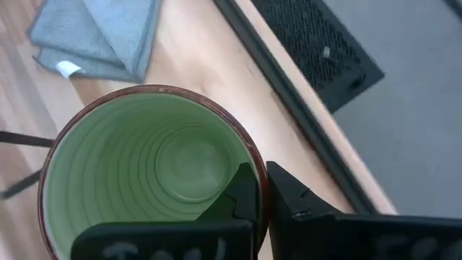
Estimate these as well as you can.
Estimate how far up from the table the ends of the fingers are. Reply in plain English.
The drop is 19.2 centimetres.
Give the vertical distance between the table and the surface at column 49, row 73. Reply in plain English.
Its height is 0.0 centimetres.
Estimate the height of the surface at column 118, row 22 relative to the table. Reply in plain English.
It's 1.9 centimetres up.
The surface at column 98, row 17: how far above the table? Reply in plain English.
Its height is 2.0 centimetres.
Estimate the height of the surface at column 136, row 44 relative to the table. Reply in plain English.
Its height is 2.0 centimetres.
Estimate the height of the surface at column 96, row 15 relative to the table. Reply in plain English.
It's 2.1 centimetres up.
